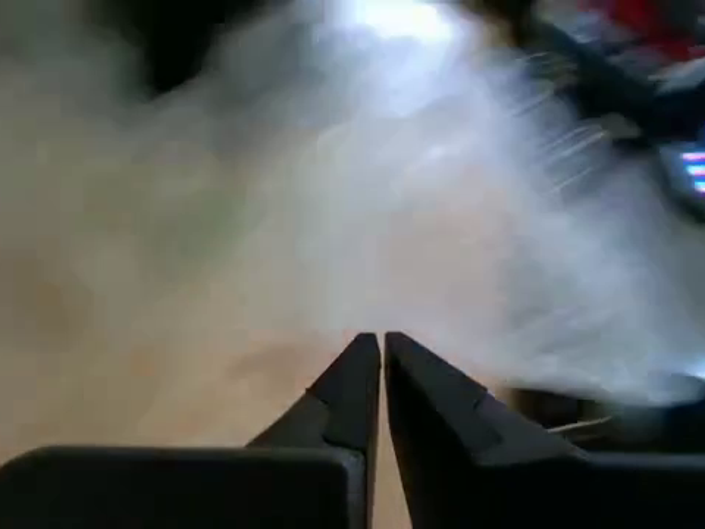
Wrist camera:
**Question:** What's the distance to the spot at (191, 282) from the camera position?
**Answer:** 20.0 cm

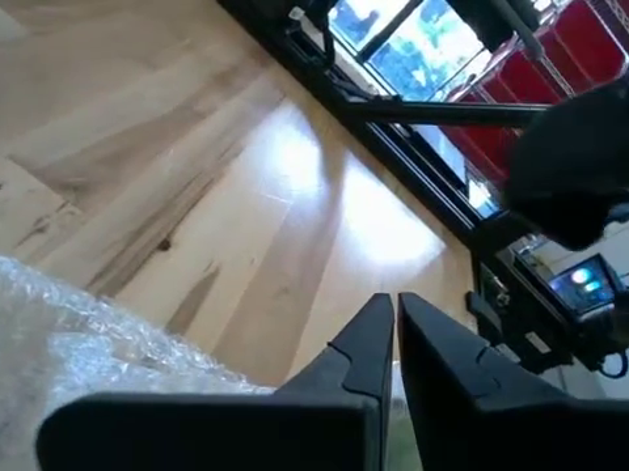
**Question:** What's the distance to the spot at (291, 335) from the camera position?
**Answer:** 26.0 cm

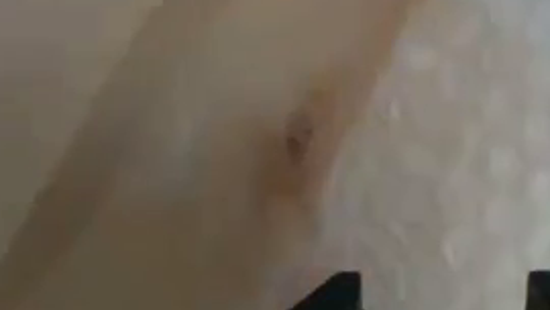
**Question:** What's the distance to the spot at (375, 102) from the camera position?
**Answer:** 11.5 cm

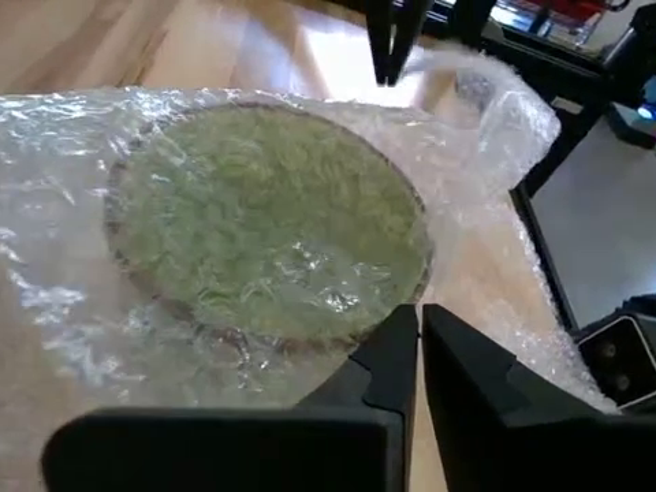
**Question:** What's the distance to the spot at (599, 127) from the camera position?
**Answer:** 244.8 cm

